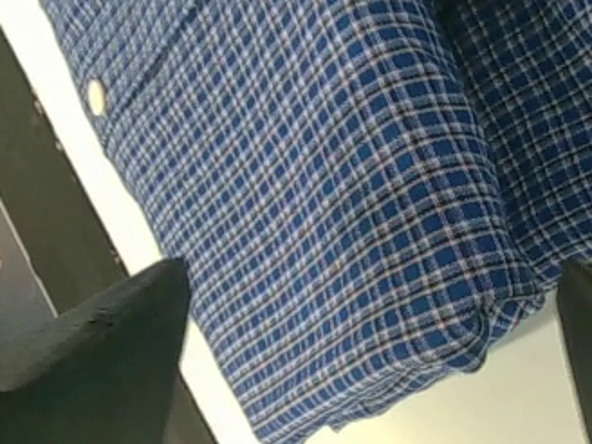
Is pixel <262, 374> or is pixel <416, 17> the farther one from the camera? pixel <262, 374>
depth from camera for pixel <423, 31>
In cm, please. 17.7
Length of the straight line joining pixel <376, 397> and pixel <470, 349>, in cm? 4.6
